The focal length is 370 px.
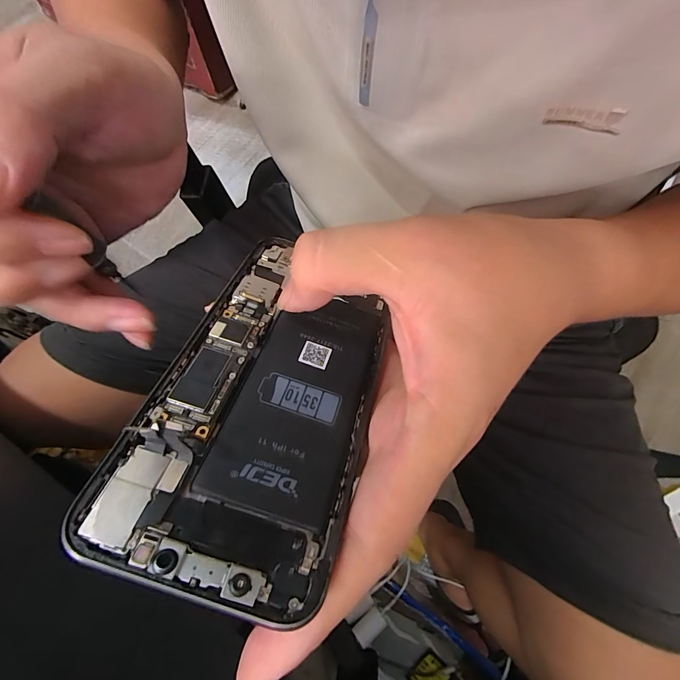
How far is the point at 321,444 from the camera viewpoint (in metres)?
0.131

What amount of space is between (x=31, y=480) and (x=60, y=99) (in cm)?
38.3

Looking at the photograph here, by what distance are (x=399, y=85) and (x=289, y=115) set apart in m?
0.079

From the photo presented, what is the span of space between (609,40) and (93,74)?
7.53 inches

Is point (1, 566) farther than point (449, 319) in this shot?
Yes

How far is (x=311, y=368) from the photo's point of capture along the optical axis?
149 millimetres

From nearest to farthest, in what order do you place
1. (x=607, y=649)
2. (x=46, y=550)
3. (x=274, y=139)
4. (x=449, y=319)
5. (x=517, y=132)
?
1. (x=449, y=319)
2. (x=517, y=132)
3. (x=274, y=139)
4. (x=607, y=649)
5. (x=46, y=550)

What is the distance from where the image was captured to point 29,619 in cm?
37.0

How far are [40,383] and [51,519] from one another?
15.0 centimetres

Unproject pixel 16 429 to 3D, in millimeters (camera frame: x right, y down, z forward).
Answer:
(-325, 90, 376)

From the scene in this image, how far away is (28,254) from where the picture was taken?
0.423ft

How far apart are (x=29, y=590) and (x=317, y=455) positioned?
43.4 cm

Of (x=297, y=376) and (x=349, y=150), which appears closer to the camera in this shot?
(x=297, y=376)

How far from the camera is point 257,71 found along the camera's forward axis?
0.224m

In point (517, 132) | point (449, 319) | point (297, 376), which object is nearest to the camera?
point (449, 319)

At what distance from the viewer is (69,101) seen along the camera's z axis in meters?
0.128

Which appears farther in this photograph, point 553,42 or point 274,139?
point 274,139

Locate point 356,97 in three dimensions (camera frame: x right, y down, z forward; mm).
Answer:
(9, -136, 209)

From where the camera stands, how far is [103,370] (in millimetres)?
359

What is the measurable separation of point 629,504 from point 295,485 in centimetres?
32.5

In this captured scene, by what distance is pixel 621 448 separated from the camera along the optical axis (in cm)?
32.4

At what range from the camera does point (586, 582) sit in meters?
0.289

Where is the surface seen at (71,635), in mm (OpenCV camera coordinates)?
(-297, 327, 415)
